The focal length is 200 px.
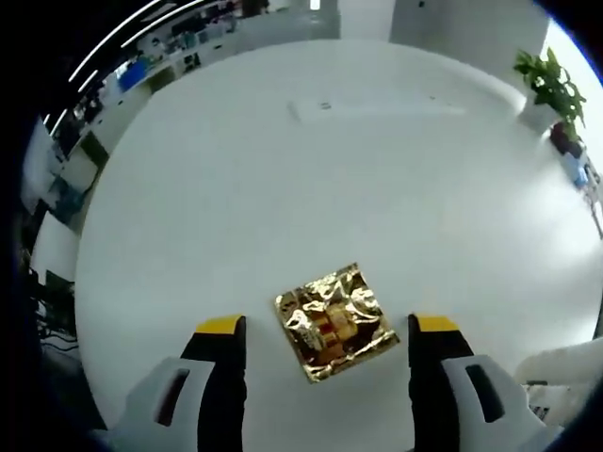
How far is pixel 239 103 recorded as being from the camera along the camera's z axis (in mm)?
243

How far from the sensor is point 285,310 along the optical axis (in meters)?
0.12

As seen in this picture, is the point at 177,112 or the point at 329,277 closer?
the point at 329,277

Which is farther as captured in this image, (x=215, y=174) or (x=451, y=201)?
(x=215, y=174)

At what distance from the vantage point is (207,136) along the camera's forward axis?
21.0cm

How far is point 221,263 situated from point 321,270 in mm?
76

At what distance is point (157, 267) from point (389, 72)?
49.7cm

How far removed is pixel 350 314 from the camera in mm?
121

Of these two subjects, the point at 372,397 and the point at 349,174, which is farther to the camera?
the point at 349,174

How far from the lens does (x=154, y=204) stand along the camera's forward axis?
0.17 m

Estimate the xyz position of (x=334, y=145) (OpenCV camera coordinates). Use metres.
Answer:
(0.014, -0.087, 0.188)

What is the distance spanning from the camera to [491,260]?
5.17 inches

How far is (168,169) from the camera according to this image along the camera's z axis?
0.622 feet

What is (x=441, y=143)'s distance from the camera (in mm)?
193

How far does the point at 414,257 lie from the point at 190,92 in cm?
53.5

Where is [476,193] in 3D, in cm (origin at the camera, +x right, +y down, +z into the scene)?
(16.6, -4.1, 16.2)

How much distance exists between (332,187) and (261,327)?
12.1 centimetres

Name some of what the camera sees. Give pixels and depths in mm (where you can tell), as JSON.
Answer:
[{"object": "plant", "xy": [549, 87]}, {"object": "crinkled gold foil packet", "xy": [332, 321], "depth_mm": 120}, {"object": "white table", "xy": [320, 188], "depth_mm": 164}]
